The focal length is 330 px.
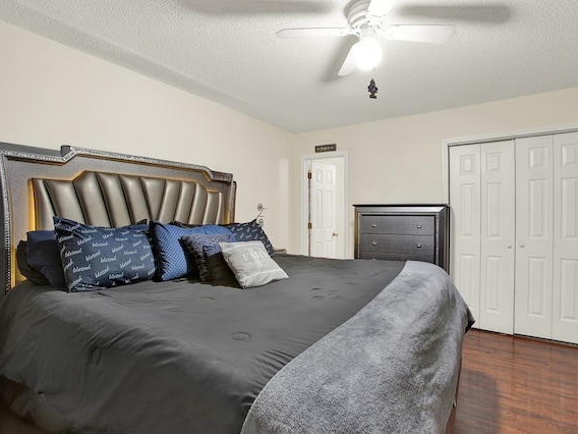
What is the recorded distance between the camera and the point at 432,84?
2.96 meters

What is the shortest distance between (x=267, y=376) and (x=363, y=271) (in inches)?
61.3

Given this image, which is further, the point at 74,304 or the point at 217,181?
the point at 217,181

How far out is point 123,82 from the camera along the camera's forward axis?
2.58 metres

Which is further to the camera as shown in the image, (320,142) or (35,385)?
(320,142)

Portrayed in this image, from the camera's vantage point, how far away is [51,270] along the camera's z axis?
5.64 feet

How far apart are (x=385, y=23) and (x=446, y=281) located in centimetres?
166

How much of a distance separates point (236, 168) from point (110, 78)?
1.52m

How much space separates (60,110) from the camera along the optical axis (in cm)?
218

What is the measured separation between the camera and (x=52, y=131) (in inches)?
84.4

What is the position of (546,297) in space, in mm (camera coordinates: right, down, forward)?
(2542, 799, 3265)

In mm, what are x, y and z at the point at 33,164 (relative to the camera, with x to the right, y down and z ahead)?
(-1573, -322, 1961)

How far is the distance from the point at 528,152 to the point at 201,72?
10.6 feet

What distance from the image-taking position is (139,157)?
8.33ft

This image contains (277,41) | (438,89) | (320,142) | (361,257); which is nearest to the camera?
(277,41)

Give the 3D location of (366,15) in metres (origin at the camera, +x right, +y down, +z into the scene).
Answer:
(0.42, -1.08, 1.75)

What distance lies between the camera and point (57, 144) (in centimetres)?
217

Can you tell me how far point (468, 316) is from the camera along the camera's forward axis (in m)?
2.23

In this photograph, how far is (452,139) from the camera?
366 cm

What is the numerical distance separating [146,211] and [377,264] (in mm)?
1842

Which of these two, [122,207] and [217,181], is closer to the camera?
[122,207]

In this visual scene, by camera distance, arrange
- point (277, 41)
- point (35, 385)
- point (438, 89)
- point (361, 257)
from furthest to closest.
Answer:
1. point (361, 257)
2. point (438, 89)
3. point (277, 41)
4. point (35, 385)

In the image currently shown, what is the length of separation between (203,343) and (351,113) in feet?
11.1
